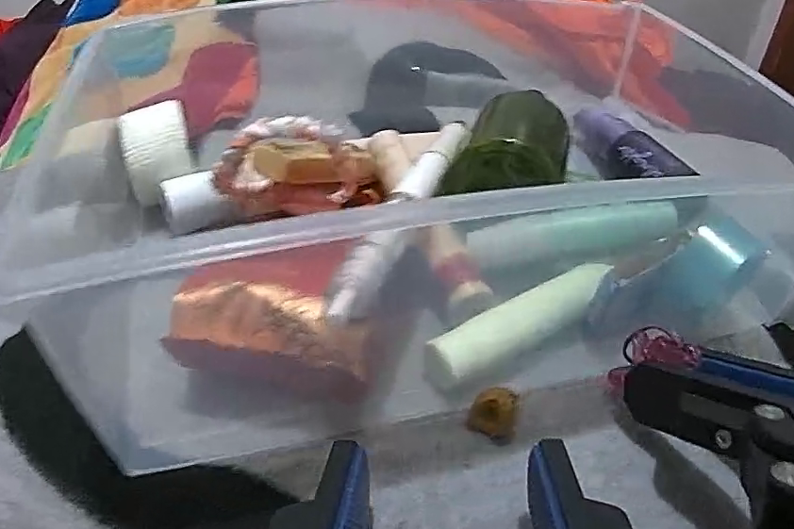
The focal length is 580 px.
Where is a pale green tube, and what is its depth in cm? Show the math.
Pixel: (542, 312)
Endpoints: (426, 373), (597, 288)
Size in the image = √((597 - 426)² + (373 - 288)²) = 191 px
True size ≈ 4.5 cm
Distance from the camera = focal length · true size / size in the image = 580 · 4.5 / 191 = 13.7 cm
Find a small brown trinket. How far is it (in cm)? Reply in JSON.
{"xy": [495, 410], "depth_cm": 15.5}
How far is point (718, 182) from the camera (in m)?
0.130
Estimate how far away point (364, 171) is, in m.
0.205
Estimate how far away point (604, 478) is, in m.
0.151
